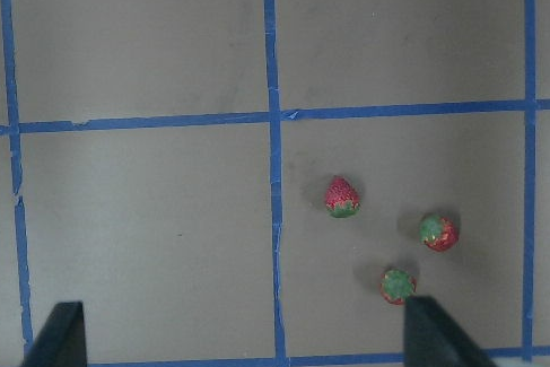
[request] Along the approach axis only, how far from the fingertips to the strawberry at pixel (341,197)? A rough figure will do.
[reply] 12 inches
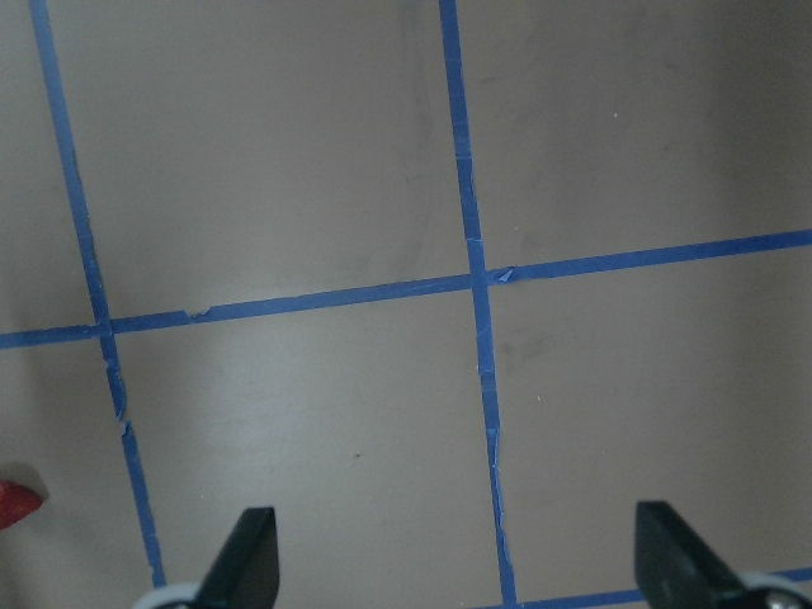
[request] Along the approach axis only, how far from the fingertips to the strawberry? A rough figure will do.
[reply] 9 inches
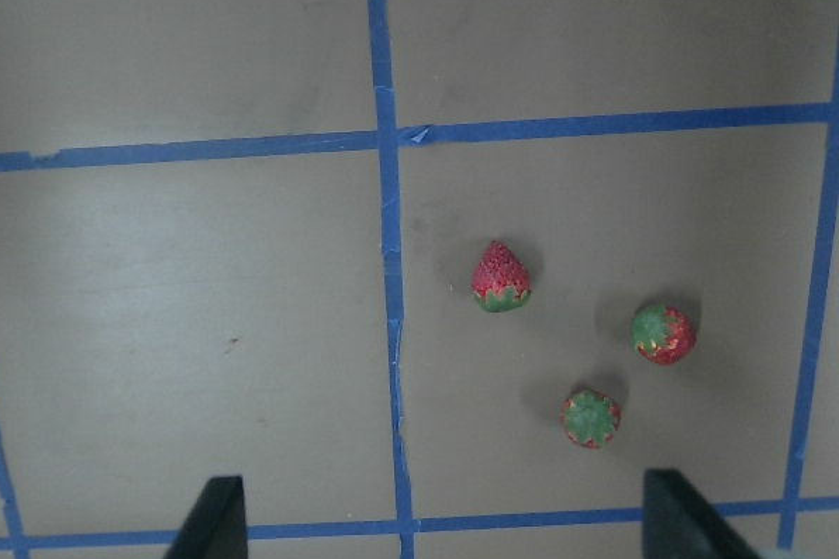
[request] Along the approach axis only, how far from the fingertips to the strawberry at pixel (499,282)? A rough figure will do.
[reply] 7 inches
